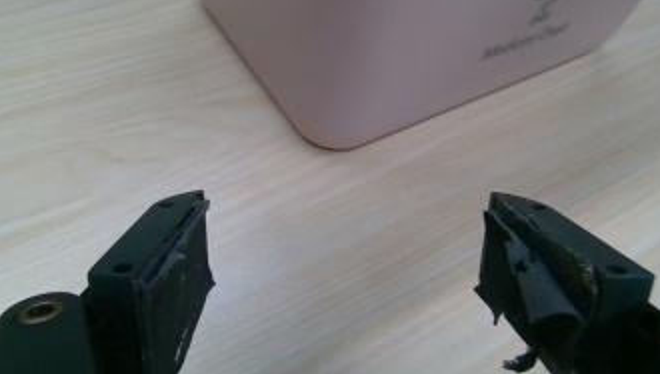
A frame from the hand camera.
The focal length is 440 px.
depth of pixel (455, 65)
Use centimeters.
18.7 cm
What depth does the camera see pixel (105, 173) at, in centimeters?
17.3 cm
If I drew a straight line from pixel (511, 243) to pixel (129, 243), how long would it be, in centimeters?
7.3 cm
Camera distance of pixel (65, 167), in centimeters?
17.2 cm
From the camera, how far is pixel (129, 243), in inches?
3.0 in
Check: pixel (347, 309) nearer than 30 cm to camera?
yes
